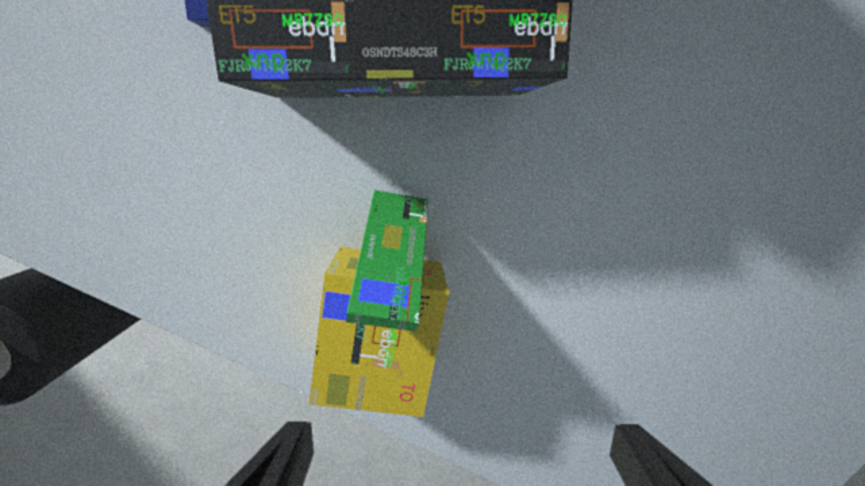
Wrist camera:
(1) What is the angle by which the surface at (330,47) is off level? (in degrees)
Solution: 0°
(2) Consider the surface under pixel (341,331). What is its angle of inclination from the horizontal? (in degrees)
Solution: 0°
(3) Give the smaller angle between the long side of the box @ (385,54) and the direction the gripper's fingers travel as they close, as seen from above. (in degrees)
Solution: 2°
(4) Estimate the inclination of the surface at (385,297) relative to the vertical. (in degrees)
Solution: 33°
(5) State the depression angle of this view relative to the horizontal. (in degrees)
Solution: 74°
